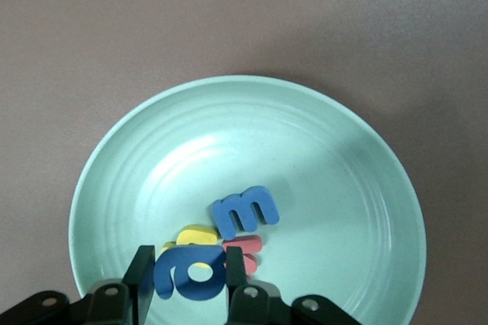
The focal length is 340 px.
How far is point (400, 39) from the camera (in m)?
0.19
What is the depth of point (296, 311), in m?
0.11
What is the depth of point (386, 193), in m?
0.18
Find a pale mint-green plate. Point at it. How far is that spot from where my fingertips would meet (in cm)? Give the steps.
Where the fingertips would meet: at (189, 275), depth ≈ 16.4 cm
Pale mint-green plate: at (214, 137), depth ≈ 20.4 cm
Ahead = object depth - fingertip depth = 20.4 - 16.4 = 4.0 cm
Right of the fingertips ≈ 1.3 cm
Down from the fingertips ≈ -6.8 cm
Total distance = √(ahead² + right² + down²) = √(4.0² + 1.3² + (-6.8)²) = 8.0 cm
